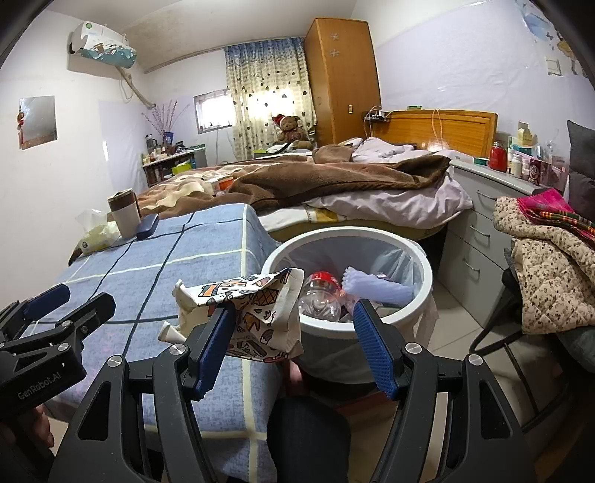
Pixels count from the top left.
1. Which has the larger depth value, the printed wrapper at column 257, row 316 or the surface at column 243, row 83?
That's the surface at column 243, row 83.
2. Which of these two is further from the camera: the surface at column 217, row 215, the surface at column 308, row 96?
The surface at column 308, row 96 is the farther one.
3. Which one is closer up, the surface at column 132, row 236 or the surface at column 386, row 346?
The surface at column 386, row 346 is in front.
